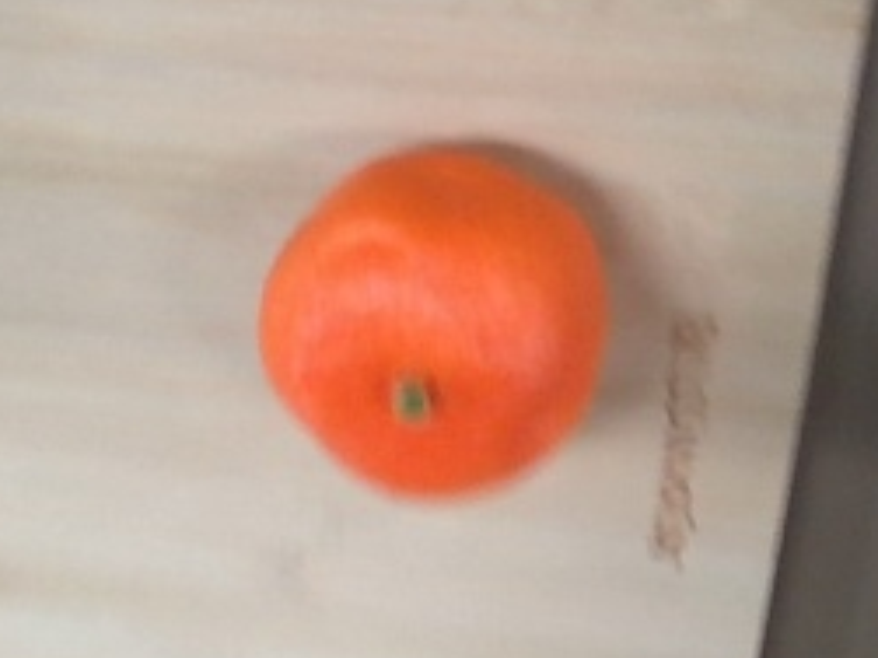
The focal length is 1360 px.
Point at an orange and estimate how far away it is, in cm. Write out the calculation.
Location: (435, 309)
Edges: (348, 468), (530, 178)
Apparent size = √((530 - 348)² + (468 - 178)²) = 342 px
True size ≈ 7.3 cm
Depth = focal length · true size / apparent size = 1360 · 7.3 / 342 = 29.0 cm
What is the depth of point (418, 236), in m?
0.269
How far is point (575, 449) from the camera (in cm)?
34.0
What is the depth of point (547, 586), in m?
0.363
